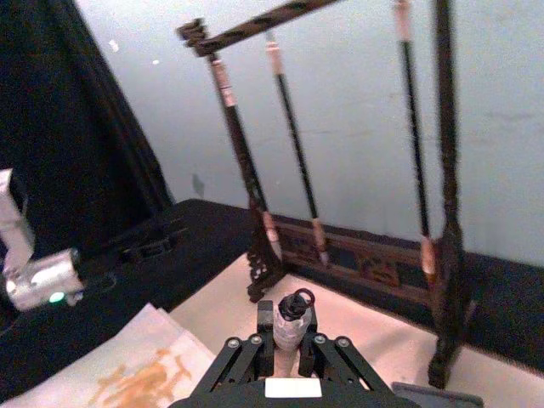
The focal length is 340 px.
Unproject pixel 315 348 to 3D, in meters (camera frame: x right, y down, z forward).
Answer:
(0.019, 0.059, 0.136)

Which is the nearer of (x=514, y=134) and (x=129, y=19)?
(x=514, y=134)

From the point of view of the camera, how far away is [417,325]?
14.47 inches

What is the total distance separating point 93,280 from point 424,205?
42.0cm

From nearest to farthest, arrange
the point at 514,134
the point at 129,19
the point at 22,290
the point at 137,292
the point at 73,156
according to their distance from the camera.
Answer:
the point at 514,134 → the point at 22,290 → the point at 137,292 → the point at 129,19 → the point at 73,156

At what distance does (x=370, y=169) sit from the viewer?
19.99 inches

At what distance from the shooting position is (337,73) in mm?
466

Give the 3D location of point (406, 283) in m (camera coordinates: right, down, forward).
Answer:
(0.144, 0.084, 0.352)

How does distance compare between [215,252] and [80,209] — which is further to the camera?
[80,209]

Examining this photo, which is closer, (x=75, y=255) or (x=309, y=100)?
(x=75, y=255)

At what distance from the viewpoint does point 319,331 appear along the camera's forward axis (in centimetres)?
40.4

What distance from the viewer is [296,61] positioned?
507mm

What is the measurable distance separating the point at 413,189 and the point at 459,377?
0.812 ft

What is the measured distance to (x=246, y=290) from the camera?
0.517 metres

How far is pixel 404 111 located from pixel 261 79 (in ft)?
0.842

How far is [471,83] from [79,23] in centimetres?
99.4

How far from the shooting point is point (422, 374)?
31.8 cm

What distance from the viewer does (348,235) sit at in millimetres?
578

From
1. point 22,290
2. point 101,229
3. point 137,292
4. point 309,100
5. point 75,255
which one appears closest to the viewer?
point 22,290

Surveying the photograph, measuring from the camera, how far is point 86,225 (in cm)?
95.7

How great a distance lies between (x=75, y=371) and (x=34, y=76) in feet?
2.526

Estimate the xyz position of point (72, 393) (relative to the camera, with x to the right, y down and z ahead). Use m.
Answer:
(-0.249, 0.239, 0.418)

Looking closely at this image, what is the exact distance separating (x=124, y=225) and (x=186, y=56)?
58.3 cm
